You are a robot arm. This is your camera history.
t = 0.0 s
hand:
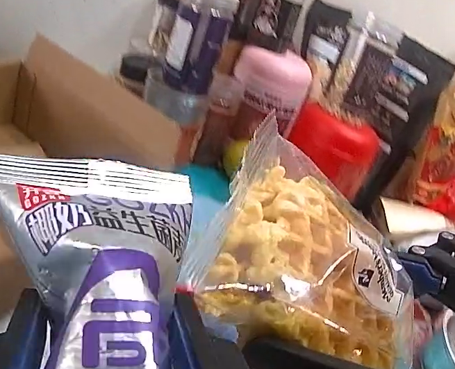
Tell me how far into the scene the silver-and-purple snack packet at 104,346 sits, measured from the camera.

Approx. 3.0 inches

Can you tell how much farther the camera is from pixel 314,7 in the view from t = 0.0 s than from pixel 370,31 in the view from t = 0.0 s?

Approx. 7.0 inches

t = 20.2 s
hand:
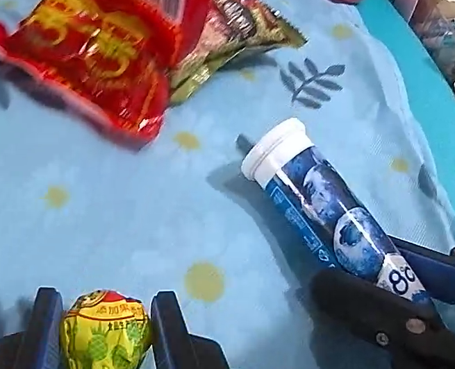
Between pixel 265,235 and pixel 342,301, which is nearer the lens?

Pixel 342,301

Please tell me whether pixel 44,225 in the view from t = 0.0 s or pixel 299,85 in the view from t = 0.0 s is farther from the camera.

Pixel 299,85 in the view from t = 0.0 s

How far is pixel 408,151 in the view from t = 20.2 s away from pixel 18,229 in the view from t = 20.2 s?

Approx. 8.2 inches

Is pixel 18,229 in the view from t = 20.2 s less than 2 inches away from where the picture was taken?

No

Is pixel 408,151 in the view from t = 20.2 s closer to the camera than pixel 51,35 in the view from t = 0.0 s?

Yes

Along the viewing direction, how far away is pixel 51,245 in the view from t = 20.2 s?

Approx. 5.3 inches

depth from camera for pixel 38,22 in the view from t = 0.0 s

Approx. 22.7 inches

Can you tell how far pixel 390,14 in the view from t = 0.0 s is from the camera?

Approx. 24.3 inches

